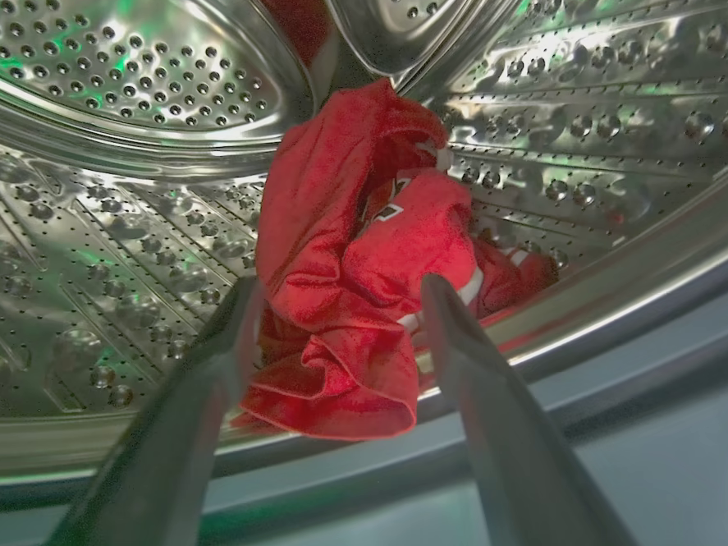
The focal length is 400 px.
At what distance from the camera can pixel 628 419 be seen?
0.457ft

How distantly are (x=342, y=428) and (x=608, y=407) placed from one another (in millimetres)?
96

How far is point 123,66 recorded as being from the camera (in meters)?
0.328

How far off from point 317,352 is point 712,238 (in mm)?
153

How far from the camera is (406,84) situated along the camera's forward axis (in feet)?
1.269

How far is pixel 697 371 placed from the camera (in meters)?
0.130

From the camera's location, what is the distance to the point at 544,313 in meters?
0.175

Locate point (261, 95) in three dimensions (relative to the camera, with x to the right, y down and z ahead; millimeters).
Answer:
(-99, -171, 380)

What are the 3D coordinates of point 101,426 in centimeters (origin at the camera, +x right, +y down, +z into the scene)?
(-9.9, 5.8, 14.8)

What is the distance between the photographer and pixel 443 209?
0.660ft

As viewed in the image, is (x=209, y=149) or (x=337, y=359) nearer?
(x=337, y=359)

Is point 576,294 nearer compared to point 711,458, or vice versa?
point 711,458

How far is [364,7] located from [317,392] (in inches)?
12.73

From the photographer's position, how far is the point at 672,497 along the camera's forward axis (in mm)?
124

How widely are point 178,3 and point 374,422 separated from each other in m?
0.346

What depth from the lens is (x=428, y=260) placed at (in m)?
0.201

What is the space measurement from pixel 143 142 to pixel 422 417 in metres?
0.330

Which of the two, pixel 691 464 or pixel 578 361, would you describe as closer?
pixel 691 464

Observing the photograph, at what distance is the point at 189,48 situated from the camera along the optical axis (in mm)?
340

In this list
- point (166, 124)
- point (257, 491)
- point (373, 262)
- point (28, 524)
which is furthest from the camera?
point (166, 124)

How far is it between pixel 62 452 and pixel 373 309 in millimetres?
131

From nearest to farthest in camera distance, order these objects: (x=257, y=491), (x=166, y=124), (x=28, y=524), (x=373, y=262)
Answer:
(x=28, y=524), (x=257, y=491), (x=373, y=262), (x=166, y=124)

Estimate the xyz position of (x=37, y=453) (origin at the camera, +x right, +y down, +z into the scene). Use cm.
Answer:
(-11.2, 6.2, 13.2)
